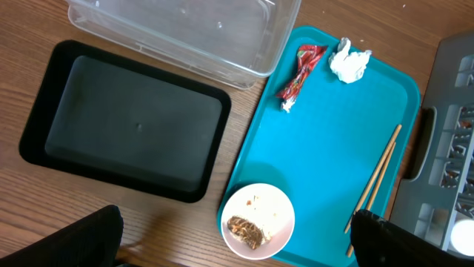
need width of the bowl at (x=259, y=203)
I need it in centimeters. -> Maybe 12.4 cm.
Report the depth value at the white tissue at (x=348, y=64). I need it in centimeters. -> About 42.8 cm from the camera.
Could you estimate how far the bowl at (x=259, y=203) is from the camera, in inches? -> Looks like 16.2 in.
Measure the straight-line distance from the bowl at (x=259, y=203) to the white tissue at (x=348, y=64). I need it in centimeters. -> About 29.2 cm.
